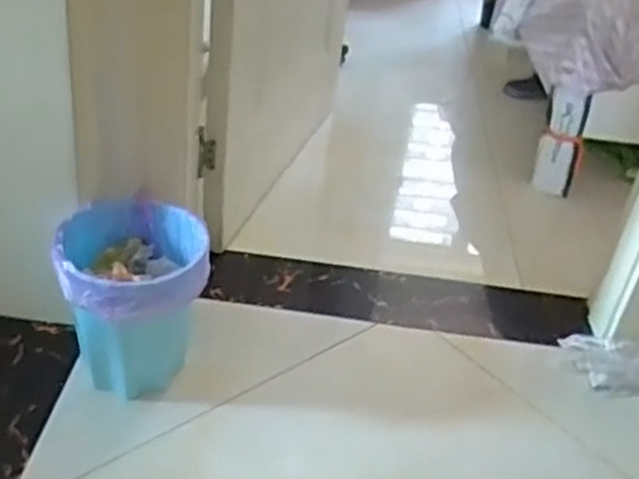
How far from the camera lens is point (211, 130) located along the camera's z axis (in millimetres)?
1401

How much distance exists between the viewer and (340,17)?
185.9cm

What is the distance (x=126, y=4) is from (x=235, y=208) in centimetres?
52.3

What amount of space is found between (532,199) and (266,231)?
632 millimetres

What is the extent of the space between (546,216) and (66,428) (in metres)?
1.120

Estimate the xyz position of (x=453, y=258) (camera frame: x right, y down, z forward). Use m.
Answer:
(0.400, 0.056, 2.414)

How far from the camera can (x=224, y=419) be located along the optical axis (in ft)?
3.873

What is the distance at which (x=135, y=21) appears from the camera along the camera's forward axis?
111.1cm

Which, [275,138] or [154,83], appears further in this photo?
[275,138]

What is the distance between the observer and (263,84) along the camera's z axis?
1556 mm

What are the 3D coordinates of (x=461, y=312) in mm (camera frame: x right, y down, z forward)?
(259, 132, 1472)

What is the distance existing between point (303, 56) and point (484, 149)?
2.000ft

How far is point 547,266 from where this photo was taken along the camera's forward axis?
1.670 meters

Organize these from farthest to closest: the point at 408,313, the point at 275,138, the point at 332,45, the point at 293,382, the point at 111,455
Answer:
the point at 332,45
the point at 275,138
the point at 408,313
the point at 293,382
the point at 111,455

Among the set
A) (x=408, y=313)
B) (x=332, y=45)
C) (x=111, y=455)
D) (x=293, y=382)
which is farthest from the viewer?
(x=332, y=45)

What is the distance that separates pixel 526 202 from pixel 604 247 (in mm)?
195

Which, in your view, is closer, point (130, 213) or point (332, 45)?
point (130, 213)

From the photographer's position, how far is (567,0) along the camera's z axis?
70.33 inches

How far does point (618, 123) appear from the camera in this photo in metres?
1.817

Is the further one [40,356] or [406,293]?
[406,293]

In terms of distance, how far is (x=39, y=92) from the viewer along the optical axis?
111.1 centimetres

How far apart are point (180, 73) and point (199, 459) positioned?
56.5 centimetres

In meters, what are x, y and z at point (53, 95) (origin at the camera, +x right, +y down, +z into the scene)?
(-0.374, -0.202, 1.115)
